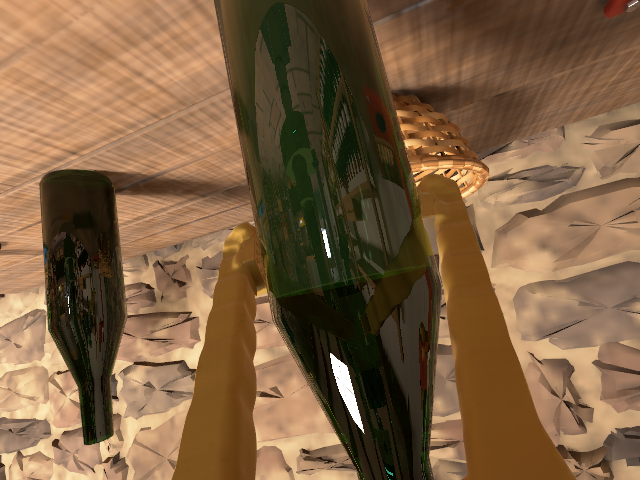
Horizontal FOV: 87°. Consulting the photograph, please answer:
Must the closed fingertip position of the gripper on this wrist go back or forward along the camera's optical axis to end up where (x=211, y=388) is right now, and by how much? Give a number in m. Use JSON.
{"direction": "back", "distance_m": 0.090}

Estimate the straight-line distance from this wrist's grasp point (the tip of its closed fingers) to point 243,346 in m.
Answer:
0.091

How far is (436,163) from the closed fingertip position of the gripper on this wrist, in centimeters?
16.4

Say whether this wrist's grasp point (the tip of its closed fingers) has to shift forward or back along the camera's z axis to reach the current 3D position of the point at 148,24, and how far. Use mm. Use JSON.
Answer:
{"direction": "forward", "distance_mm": 49}

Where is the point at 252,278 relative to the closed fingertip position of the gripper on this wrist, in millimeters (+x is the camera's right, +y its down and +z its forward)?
(-38, 25, -29)

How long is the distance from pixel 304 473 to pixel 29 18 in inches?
29.29

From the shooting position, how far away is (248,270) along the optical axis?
142mm

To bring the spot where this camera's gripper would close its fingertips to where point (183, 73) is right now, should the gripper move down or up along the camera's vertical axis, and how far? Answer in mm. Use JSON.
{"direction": "up", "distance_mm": 125}

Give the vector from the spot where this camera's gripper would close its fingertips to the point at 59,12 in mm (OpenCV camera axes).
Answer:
(-166, -127, 29)

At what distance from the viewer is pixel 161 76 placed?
0.883 ft

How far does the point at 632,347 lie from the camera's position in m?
0.511

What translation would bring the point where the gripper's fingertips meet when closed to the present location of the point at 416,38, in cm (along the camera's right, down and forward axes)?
(7.2, -16.2, 11.3)

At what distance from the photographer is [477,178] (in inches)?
15.05

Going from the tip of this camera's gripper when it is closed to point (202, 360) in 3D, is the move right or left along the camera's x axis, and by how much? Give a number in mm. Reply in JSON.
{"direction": "left", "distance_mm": 42}

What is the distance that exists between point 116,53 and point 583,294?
2.189 ft

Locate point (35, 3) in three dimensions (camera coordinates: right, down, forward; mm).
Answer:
(-164, -136, 194)

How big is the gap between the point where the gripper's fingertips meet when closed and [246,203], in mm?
469

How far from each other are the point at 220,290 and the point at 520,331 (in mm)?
587

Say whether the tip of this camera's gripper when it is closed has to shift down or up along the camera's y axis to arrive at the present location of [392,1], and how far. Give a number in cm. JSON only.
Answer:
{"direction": "up", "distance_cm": 16.3}

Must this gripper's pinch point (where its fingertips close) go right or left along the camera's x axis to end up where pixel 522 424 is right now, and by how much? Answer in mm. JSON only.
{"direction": "right", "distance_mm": 23}
